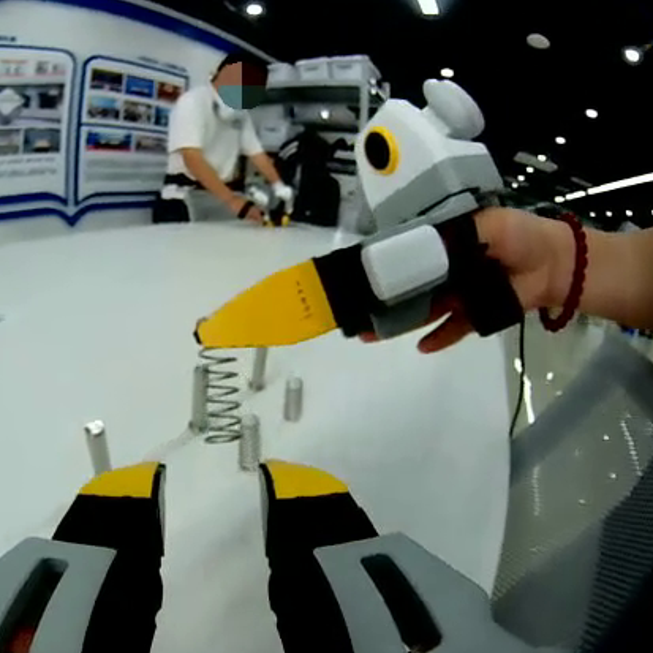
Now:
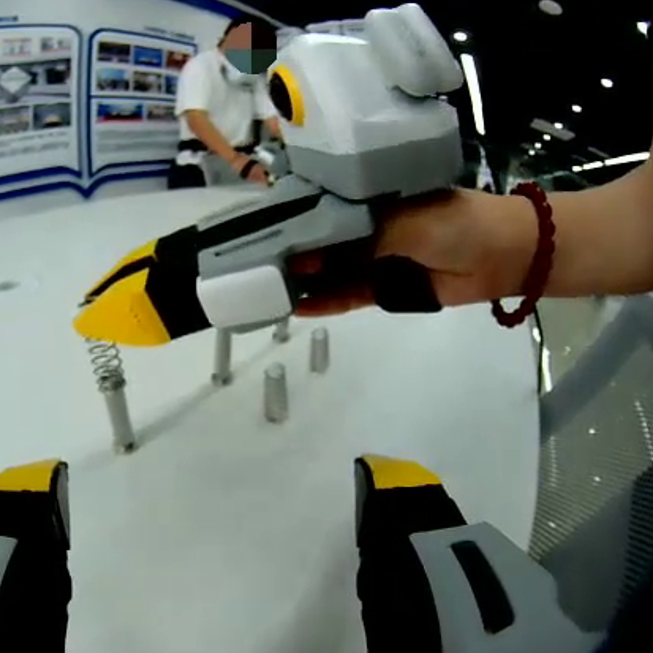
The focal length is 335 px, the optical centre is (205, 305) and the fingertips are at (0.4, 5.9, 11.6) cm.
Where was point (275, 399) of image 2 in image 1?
[250, 446]
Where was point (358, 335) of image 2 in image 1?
[333, 384]
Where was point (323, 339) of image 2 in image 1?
[297, 388]
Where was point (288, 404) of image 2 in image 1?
[262, 451]
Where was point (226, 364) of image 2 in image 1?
[203, 413]
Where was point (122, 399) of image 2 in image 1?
[103, 444]
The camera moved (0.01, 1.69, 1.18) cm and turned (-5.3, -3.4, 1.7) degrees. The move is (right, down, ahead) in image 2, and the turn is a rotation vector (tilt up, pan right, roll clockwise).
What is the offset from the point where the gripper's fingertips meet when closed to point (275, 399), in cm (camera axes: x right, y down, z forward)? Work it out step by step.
Match in image 1: (250, 446)
Lens distortion: too large to triangulate
Depth: about 22.5 cm
Right of the camera: about 5.0 cm
Down from the camera: about 6.6 cm
From the fingertips = (right, down, depth) - fingertips = (5.0, 6.6, 22.5) - (0.4, 5.9, 11.6) = (4.6, 0.7, 10.9) cm
Between the fingers? no
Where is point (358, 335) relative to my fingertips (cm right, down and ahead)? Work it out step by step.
Match in image 1: (333, 384)
Lens distortion: too large to triangulate
Depth: about 31.5 cm
Right of the camera: about 15.5 cm
Down from the camera: about 3.1 cm
From the fingertips = (right, down, depth) - fingertips = (15.5, 3.1, 31.5) - (0.4, 5.9, 11.6) = (15.1, -2.8, 19.9) cm
Between the fingers? no
